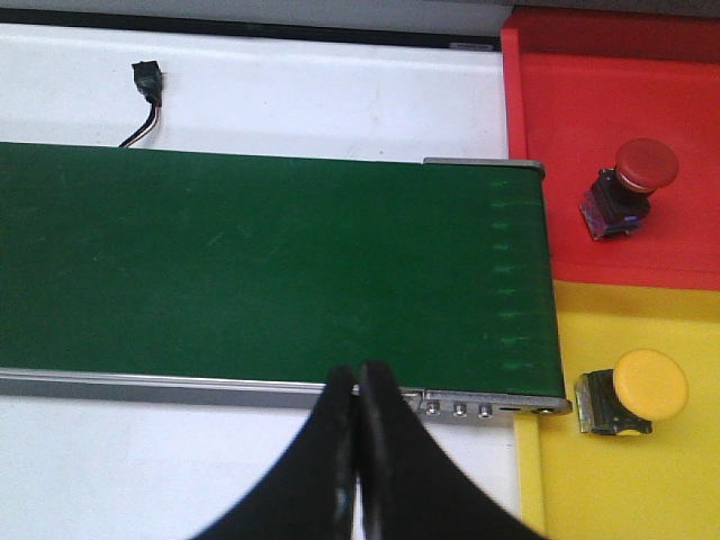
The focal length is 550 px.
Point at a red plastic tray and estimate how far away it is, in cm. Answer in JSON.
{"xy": [596, 81], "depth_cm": 48.6}
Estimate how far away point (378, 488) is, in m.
0.07
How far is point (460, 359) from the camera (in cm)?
30.6
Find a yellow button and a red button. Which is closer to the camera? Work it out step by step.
Yellow button: pixel (650, 383), depth ≈ 29.4 cm
Red button: pixel (646, 163), depth ≈ 35.6 cm
Depths: 29.4 < 35.6
Answer: yellow button
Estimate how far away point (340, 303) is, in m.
0.32
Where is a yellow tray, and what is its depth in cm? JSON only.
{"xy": [588, 486], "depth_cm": 34.2}
